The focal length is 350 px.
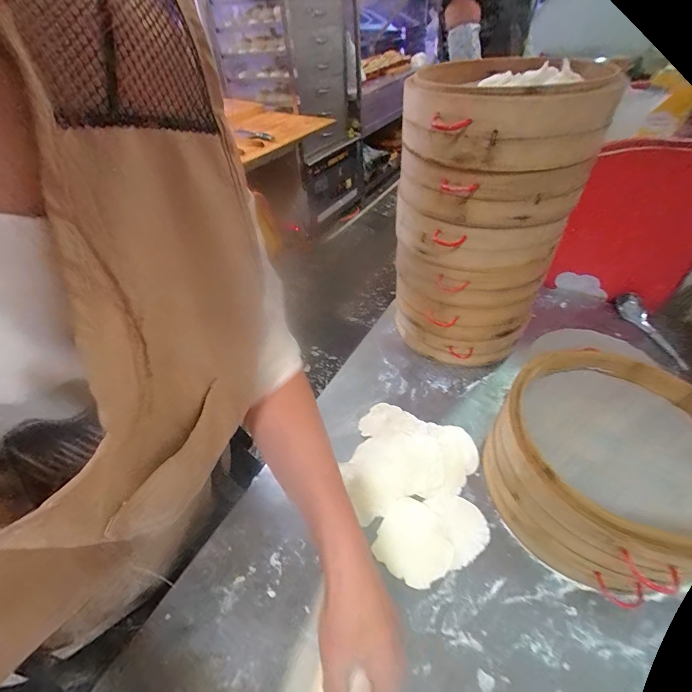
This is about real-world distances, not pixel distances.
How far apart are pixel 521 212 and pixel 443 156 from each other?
0.338 ft

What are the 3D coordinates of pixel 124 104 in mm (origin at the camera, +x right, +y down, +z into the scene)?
(-96, -105, 153)

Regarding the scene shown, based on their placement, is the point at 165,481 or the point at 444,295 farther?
the point at 444,295

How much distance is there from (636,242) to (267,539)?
930 mm

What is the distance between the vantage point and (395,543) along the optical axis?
15.52 inches

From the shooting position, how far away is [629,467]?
339 millimetres

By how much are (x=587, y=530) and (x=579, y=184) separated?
1.084 ft

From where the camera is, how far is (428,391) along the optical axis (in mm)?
545

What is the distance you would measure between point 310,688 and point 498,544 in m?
0.229

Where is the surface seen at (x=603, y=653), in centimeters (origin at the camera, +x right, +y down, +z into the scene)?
(23.4, 28.0, 32.1)

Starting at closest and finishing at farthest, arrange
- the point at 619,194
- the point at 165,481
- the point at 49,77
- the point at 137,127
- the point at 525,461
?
the point at 49,77
the point at 137,127
the point at 165,481
the point at 525,461
the point at 619,194

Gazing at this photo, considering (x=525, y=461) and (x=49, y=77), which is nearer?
(x=49, y=77)

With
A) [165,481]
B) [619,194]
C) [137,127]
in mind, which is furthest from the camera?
[619,194]

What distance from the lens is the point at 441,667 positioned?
32.1cm

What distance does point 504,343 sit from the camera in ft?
1.764

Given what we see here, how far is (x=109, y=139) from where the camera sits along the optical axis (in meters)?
0.153

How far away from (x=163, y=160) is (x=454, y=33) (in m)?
1.606

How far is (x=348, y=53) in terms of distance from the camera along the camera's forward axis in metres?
2.298

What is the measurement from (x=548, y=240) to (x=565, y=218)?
29 mm

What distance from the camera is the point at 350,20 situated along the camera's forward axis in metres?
2.131

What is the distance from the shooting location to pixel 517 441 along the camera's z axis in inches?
13.54

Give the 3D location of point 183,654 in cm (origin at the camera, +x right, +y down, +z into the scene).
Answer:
(-15.4, 29.2, 33.4)
